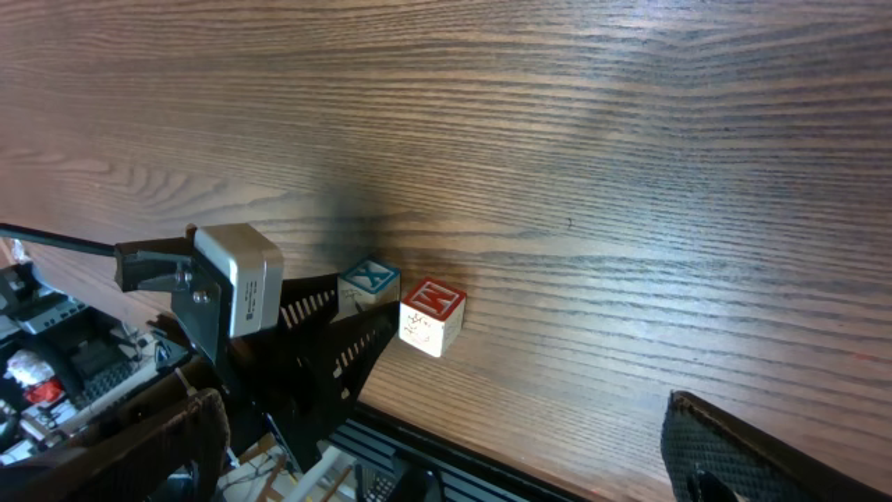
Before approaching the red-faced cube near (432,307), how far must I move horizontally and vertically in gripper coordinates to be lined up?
In the tool frame, pointing the fingers straight at the red-faced cube near (432,307) calls for a shift of 0.6 cm to the left and 6.9 cm down.
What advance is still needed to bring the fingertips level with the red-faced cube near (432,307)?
About 15.4 cm.
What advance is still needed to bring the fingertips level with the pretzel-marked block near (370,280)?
About 18.3 cm.
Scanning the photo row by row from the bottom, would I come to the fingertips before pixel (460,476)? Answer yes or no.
No.
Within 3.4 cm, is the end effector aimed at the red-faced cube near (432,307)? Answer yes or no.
No
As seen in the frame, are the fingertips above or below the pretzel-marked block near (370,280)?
The fingertips appear below the pretzel-marked block near (370,280) in the frame.
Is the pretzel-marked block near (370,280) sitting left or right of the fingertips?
For the pretzel-marked block near (370,280), it's left.
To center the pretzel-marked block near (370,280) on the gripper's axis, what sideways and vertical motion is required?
It's 4.7 cm to the left and 6.8 cm down in the gripper's frame.
